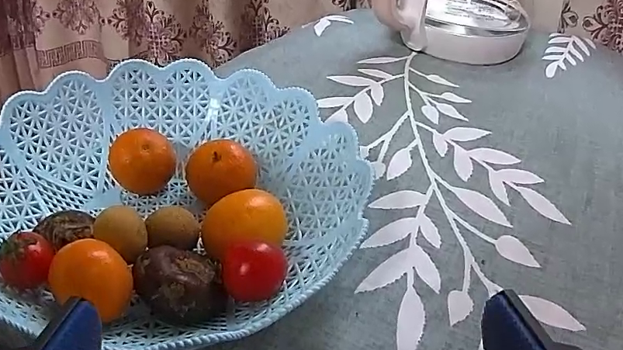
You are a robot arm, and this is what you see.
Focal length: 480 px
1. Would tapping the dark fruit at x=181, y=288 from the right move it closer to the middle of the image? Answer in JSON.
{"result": "no"}
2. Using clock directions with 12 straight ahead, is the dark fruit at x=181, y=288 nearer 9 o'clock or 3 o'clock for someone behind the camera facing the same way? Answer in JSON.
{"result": "9 o'clock"}
